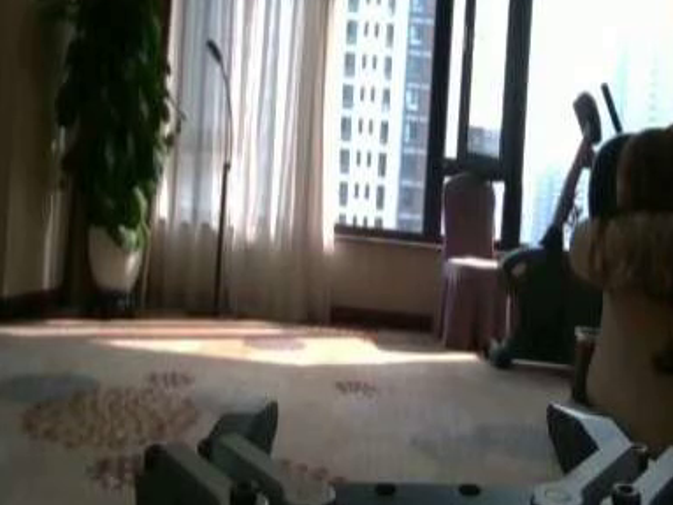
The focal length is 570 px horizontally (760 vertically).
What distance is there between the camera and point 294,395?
238.3cm

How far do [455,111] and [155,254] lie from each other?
7.497ft

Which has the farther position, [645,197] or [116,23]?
[116,23]

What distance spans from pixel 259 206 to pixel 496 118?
1.78 metres

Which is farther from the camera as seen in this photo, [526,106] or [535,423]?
[526,106]

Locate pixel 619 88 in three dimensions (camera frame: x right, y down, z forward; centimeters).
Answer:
(207.6, -89.9, 400.2)

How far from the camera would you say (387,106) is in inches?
164.47

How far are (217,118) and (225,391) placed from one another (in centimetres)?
210.2

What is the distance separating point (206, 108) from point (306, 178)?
0.81 metres

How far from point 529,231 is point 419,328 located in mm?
989

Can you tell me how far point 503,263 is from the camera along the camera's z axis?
126.61 inches

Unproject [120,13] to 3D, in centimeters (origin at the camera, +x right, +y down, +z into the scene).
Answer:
(-121.9, -101.7, 331.1)

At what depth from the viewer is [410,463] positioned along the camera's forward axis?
1.80m

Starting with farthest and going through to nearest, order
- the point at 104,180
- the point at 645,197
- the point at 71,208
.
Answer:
the point at 71,208 > the point at 104,180 > the point at 645,197

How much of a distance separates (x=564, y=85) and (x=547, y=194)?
618 mm

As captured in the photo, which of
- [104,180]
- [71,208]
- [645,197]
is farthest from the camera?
[71,208]

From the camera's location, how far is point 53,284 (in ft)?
12.31

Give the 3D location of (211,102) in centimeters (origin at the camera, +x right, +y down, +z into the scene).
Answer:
(-87.3, -79.1, 408.9)

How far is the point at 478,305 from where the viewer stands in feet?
11.40

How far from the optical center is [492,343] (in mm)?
3281

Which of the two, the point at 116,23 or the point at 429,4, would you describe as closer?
the point at 116,23

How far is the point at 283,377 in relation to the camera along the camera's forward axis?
2.62 metres

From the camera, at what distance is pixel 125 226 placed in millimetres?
3386
